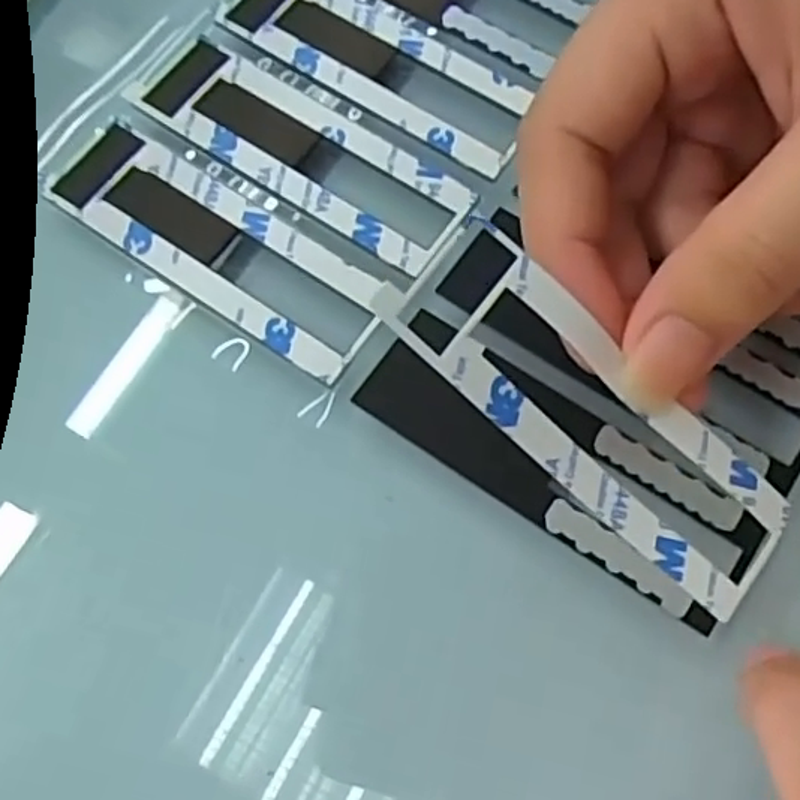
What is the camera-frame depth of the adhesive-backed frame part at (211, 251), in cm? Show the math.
Edge pixels: (80, 154), (352, 346)
Physical size across the view ≈ 7.8 cm
Size in the image = √((352 - 80)² + (346 - 154)²) = 333 px
Focal length ≈ 860 px
Distance from the camera = focal length × physical size / size in the image = 860 × 7.8 / 333 = 20.1 cm
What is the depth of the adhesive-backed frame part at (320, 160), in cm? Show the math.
Edge pixels: (168, 69), (448, 236)
Physical size across the view ≈ 7.9 cm
Size in the image = √((448 - 168)² + (236 - 69)²) = 326 px
Distance from the camera = focal length × physical size / size in the image = 860 × 7.9 / 326 = 20.8 cm
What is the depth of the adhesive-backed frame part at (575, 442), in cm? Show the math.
Edge pixels: (428, 262), (761, 571)
Physical size across the view ≈ 8.3 cm
Size in the image = √((761 - 428)² + (571 - 262)²) = 454 px
Distance from the camera = focal length × physical size / size in the image = 860 × 8.3 / 454 = 15.7 cm
